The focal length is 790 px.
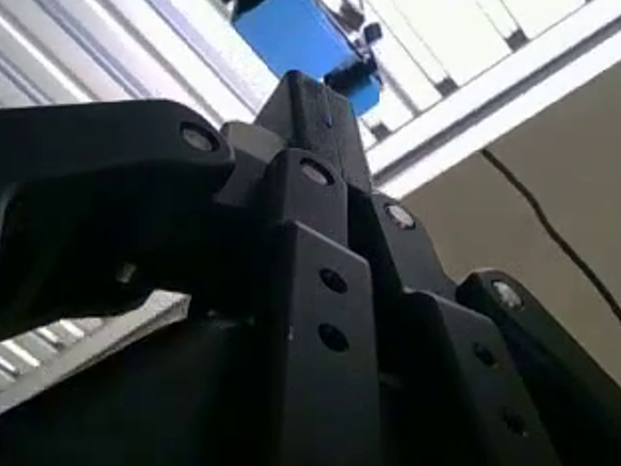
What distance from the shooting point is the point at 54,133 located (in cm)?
9.4

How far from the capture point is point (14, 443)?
66mm

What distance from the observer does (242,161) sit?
4.79 inches

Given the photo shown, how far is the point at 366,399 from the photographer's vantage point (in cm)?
7.9

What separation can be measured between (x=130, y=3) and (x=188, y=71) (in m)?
0.043

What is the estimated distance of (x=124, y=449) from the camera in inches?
2.76

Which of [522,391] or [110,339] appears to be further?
[110,339]

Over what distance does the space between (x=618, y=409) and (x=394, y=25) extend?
11.31 inches

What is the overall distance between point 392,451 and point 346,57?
0.453 ft

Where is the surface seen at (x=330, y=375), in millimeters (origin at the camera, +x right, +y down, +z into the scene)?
(2, 14, 79)

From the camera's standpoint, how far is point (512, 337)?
0.110 meters

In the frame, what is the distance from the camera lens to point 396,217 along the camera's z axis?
0.412ft

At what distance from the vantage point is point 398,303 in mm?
105

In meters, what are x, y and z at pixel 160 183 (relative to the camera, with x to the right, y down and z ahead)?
(-0.019, -0.006, 0.100)

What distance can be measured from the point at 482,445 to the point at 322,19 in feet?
0.454

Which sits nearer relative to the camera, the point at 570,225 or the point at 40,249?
the point at 40,249

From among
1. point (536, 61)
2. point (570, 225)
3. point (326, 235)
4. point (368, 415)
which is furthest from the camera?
point (570, 225)

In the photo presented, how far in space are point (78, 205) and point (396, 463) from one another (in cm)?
4.6

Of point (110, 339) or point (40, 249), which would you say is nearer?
point (40, 249)

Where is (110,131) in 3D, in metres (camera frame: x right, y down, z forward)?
(-0.026, -0.013, 0.099)

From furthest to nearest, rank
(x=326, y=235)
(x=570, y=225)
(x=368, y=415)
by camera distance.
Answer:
(x=570, y=225), (x=326, y=235), (x=368, y=415)

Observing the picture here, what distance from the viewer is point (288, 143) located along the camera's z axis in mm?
138

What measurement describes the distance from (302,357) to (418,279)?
36 mm
